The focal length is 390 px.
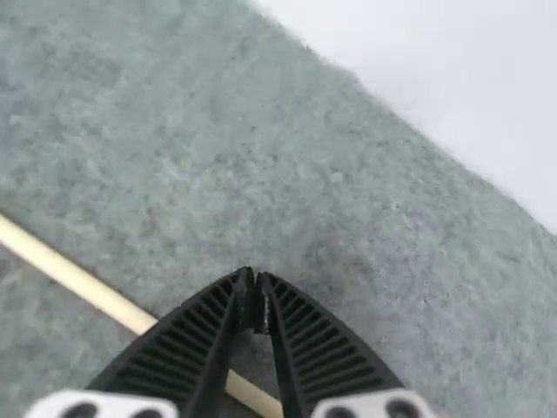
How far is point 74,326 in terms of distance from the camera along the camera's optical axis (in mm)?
130

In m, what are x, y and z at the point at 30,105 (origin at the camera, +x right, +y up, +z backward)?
(-0.096, 0.039, -0.156)

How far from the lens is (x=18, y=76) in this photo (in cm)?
15.9

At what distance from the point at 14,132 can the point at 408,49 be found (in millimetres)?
194

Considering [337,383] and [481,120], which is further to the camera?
[481,120]

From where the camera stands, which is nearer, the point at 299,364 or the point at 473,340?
the point at 299,364

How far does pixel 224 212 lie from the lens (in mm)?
173

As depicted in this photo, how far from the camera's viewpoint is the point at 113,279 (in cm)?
14.4

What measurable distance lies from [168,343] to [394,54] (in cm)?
19.7

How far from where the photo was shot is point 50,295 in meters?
0.131

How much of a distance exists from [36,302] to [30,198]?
3.9cm

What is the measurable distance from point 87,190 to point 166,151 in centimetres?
3.6

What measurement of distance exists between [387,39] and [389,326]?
151 millimetres

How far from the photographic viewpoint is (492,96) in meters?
0.218

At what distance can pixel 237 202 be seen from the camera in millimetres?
178

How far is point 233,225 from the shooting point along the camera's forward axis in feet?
0.566

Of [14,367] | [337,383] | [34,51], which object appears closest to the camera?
[337,383]

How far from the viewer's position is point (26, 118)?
15.4 centimetres

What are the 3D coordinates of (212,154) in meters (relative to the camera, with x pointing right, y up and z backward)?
(-0.029, 0.023, -0.182)

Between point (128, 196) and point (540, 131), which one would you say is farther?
point (540, 131)

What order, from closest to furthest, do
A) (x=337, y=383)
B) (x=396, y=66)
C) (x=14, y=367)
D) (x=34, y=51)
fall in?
(x=337, y=383) → (x=14, y=367) → (x=34, y=51) → (x=396, y=66)

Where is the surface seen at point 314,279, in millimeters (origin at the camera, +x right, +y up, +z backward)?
(18, -34, -178)
